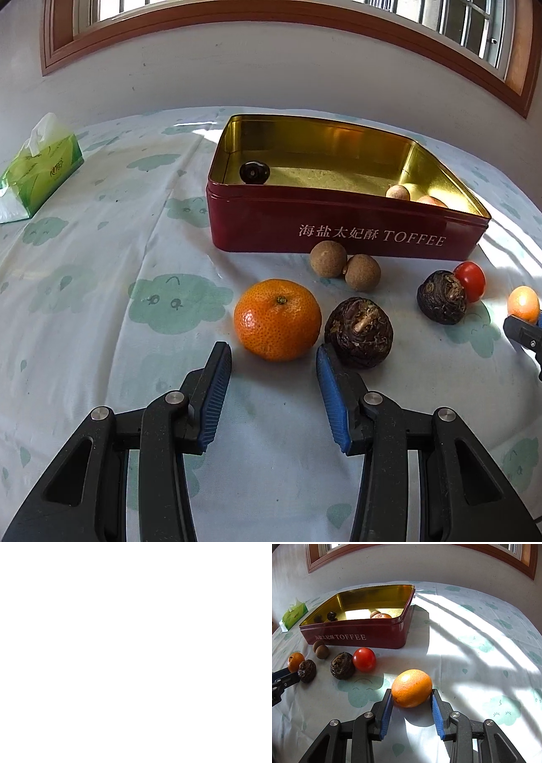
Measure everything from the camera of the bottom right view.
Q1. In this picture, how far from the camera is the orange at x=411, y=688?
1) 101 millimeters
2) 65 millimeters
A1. 1) 101 millimeters

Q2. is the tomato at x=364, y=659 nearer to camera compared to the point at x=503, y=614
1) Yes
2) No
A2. 1) Yes

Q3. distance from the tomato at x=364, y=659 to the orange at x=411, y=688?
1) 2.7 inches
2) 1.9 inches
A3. 1) 2.7 inches

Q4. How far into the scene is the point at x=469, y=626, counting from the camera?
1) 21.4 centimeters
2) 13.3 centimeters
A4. 1) 21.4 centimeters

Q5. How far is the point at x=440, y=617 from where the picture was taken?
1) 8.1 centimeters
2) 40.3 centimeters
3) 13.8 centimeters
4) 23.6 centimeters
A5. 4) 23.6 centimeters

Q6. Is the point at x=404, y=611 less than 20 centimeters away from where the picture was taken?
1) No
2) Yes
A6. 2) Yes

